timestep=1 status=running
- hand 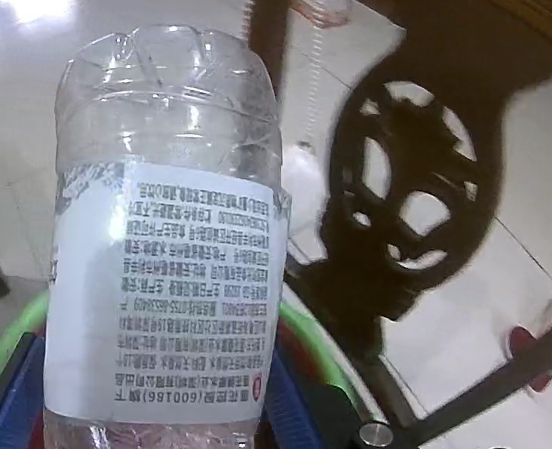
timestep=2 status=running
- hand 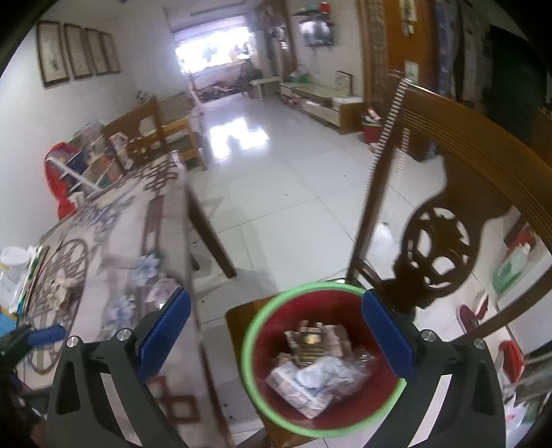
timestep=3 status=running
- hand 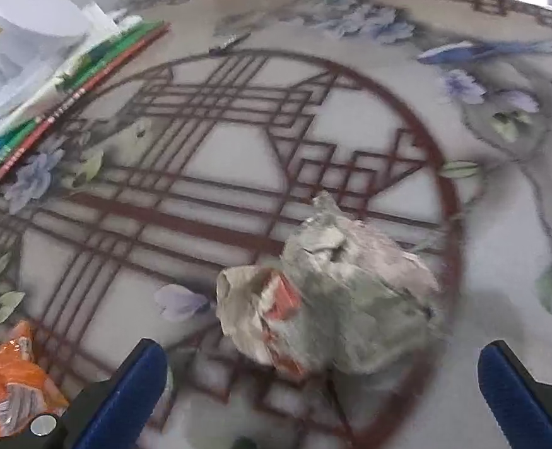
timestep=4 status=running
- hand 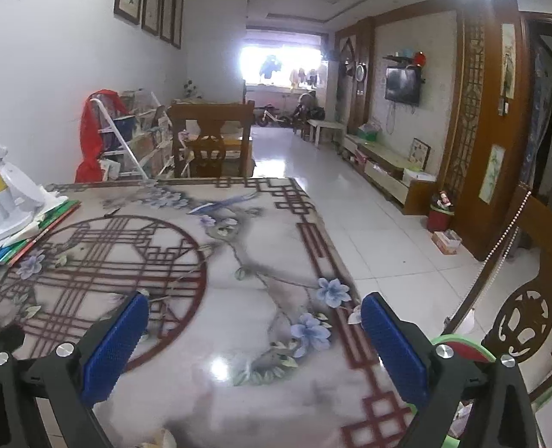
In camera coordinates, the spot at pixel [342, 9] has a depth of 304 centimetres.
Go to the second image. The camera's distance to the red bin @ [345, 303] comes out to 34 centimetres.
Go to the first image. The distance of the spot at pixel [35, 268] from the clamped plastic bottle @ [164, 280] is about 113 centimetres.
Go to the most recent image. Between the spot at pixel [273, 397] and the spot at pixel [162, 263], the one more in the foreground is the spot at pixel [273, 397].
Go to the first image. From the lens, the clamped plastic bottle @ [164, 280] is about 9 centimetres away.
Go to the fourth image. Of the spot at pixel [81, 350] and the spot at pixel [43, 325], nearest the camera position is the spot at pixel [81, 350].
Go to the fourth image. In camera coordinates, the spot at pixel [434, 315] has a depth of 130 centimetres.
